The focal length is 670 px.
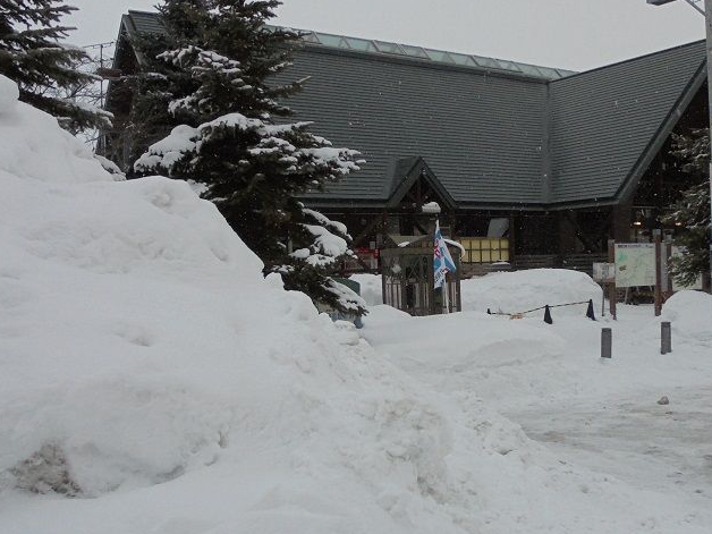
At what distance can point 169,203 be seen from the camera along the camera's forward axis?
5911 mm

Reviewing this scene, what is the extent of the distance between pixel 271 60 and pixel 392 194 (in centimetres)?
1092

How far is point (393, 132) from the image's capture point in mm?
24767

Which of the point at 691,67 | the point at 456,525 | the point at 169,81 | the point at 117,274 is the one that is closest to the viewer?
the point at 456,525

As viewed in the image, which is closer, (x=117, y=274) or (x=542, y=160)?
(x=117, y=274)

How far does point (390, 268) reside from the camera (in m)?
14.0

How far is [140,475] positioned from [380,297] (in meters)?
14.1

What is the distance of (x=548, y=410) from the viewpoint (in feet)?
28.1

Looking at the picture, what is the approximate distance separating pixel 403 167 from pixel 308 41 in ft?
31.8

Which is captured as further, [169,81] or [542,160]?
[542,160]

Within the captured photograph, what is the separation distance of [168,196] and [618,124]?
23.0 metres

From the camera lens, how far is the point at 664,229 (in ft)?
86.1

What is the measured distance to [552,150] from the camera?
27.1 metres

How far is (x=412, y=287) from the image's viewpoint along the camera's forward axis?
13.6 metres

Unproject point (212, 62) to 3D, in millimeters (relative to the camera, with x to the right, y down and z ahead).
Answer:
(-2222, -3184, 10671)

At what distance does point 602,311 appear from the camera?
1672 cm

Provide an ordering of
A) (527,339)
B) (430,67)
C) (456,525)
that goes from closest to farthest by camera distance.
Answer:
(456,525)
(527,339)
(430,67)

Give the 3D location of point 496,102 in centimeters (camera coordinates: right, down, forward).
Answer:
(603, -709, 2850)

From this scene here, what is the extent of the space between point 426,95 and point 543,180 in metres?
6.01

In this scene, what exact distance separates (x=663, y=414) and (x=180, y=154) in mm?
8144

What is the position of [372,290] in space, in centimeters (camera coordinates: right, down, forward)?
(44, 61, 1746)

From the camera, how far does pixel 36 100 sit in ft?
33.6

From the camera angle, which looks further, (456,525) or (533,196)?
(533,196)
